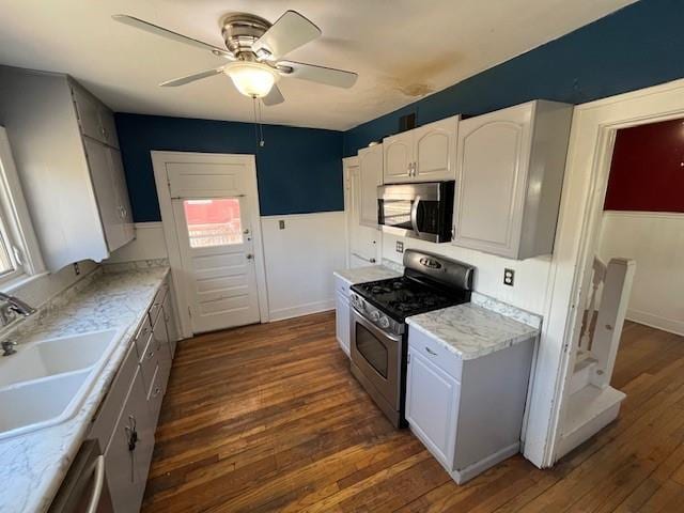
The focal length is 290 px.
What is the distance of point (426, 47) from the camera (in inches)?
61.7

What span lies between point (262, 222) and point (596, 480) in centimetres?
353

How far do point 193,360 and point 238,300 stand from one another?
0.85 meters

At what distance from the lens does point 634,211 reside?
3379 millimetres

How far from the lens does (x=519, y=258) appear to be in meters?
1.47

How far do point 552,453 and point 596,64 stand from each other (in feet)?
6.99

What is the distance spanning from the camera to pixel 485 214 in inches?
63.1

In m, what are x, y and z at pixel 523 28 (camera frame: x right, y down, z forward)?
(0.87, -1.10, 1.38)

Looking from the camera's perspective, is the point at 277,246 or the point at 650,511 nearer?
the point at 650,511

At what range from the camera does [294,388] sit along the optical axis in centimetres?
252

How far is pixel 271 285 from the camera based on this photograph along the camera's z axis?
12.3 feet

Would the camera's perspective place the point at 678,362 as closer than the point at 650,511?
No

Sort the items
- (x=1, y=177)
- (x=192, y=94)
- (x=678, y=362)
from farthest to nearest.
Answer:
(x=678, y=362) > (x=192, y=94) > (x=1, y=177)

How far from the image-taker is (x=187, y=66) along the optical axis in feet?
5.81

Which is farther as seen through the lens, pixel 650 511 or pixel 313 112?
pixel 313 112

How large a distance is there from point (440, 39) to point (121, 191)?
2862mm

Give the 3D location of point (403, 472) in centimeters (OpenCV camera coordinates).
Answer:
(38, 132, 175)

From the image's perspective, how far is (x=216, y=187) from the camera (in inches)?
127

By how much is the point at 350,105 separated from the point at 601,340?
2.83 m

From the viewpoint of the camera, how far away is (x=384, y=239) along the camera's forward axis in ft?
10.2

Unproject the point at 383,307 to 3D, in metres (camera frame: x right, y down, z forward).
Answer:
(0.29, 0.36, 2.02)

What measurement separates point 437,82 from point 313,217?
84.6 inches

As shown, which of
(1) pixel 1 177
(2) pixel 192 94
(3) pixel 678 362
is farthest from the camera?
(3) pixel 678 362
